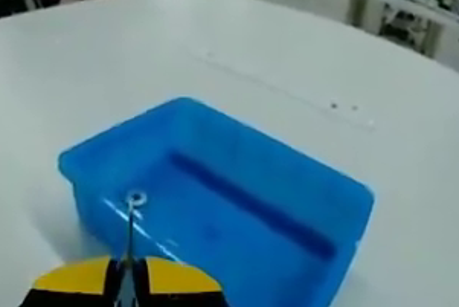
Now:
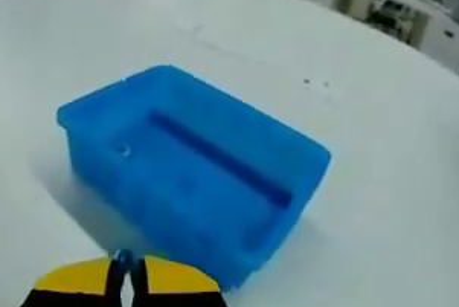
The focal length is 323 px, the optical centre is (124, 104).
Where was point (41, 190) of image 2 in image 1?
[44, 244]
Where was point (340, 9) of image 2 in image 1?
[355, 24]
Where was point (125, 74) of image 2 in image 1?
[139, 106]
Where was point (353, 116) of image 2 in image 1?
[384, 142]
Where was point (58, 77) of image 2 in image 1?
[66, 111]
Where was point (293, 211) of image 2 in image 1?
[339, 265]
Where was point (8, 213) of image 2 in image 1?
[6, 271]
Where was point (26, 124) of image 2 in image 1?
[29, 166]
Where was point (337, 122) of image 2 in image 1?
[370, 151]
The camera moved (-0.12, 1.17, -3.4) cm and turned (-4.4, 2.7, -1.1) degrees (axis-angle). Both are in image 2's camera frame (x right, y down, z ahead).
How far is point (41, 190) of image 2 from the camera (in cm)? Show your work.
Match in image 1: (44, 244)
Lens distortion: too large to triangulate
Depth by eye: about 23.1 cm
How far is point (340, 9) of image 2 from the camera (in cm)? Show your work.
Match in image 1: (355, 24)
Lens distortion: too large to triangulate
Depth by eye: about 224.0 cm
